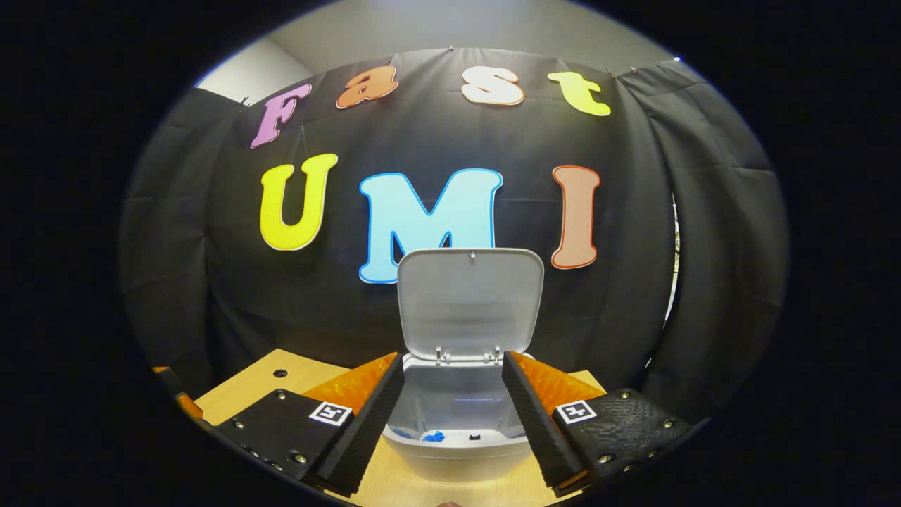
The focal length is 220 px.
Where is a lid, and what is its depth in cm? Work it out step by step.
Pixel: (467, 287)
Edge pixels: (398, 303), (539, 303)
Apparent size = 539 - 398 = 141 px
Real size ≈ 19.2 cm
Distance from the camera = focal length × real size / apparent size = 220 × 19.2 / 141 = 30.0 cm
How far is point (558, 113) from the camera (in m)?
0.454
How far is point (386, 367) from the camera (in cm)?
12.5
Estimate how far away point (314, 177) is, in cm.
48.8
